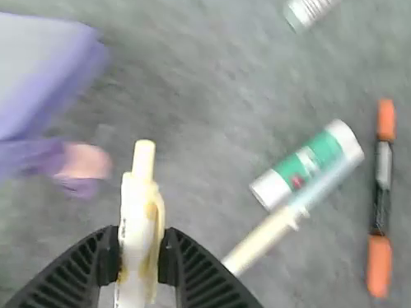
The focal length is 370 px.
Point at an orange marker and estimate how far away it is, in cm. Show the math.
Location: (382, 197)
Opposite edges: (377, 297), (388, 100)
Apparent size = sqrt((388 - 377)^2 + (297 - 100)^2) = 197 px
Real size ≈ 14.8 cm
Distance = focal length * real size / apparent size = 370 * 14.8 / 197 = 27.8 cm
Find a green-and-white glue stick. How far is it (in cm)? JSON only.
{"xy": [306, 163], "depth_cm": 27.1}
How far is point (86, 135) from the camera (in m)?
0.290
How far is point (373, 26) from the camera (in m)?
0.286
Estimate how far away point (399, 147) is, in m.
0.287
